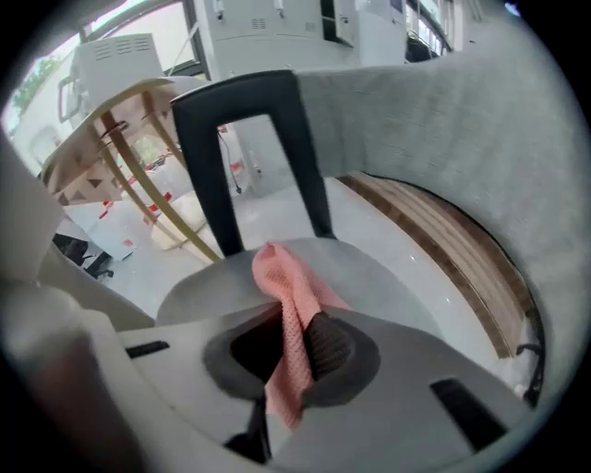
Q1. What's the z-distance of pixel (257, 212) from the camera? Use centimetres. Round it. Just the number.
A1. 89

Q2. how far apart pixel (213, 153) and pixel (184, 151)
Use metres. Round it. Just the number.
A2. 0.03

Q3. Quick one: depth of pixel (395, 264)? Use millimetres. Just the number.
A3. 589

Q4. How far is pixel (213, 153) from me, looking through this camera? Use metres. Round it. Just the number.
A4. 0.11

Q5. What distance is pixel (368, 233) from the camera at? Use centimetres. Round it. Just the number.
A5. 71

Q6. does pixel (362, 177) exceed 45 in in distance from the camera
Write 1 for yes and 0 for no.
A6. 0

